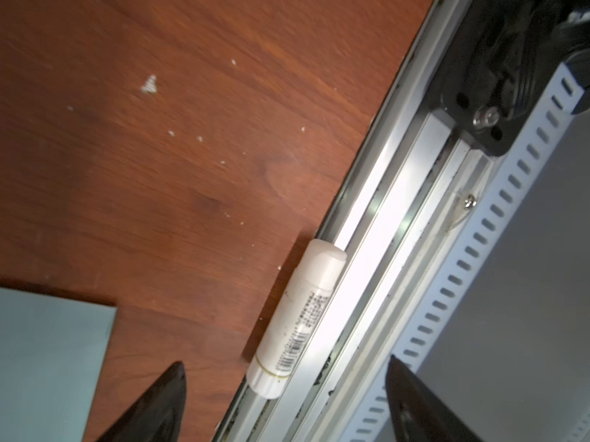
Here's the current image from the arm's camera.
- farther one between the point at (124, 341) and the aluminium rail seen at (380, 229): the aluminium rail seen at (380, 229)
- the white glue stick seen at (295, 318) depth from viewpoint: 14.1 cm
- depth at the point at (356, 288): 17.7 cm
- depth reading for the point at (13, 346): 11.7 cm
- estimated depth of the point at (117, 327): 13.2 cm
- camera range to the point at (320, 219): 15.6 cm
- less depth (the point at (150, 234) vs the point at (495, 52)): the point at (150, 234)
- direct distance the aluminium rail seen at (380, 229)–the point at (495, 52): 11.2 cm
